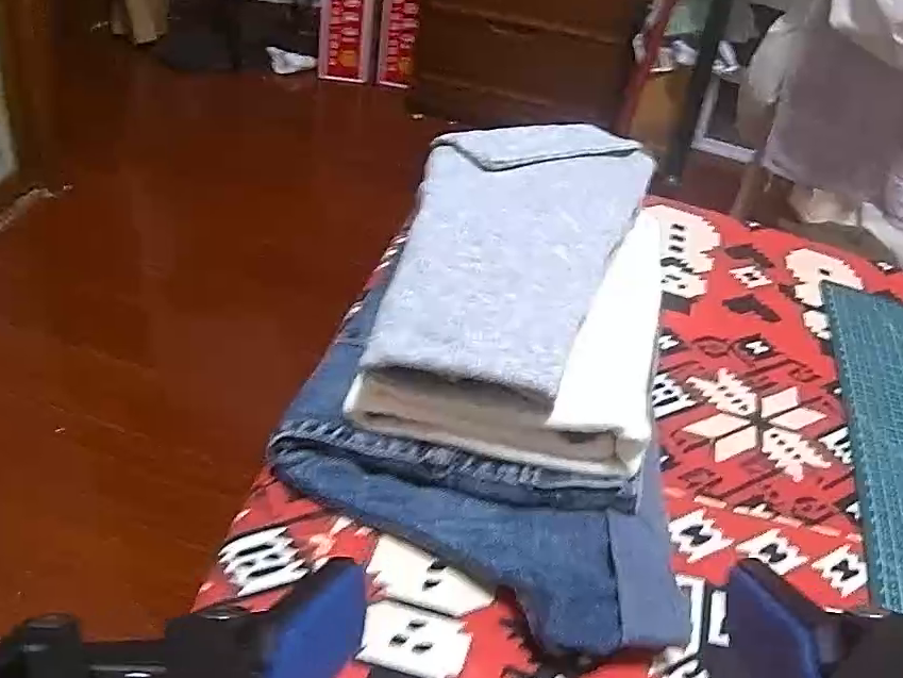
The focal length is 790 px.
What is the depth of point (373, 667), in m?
0.315
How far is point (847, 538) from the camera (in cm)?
41.6
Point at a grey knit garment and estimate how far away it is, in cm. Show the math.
Pixel: (523, 215)
Edges: (412, 225), (596, 286)
Size in the image = √((596 − 412)² + (286 − 225)²) = 194 px
Real size ≈ 9.7 cm
Depth = focal length × real size ÷ size in the image = 790 × 9.7 ÷ 194 = 39.5 cm
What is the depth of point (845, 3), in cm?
75.2
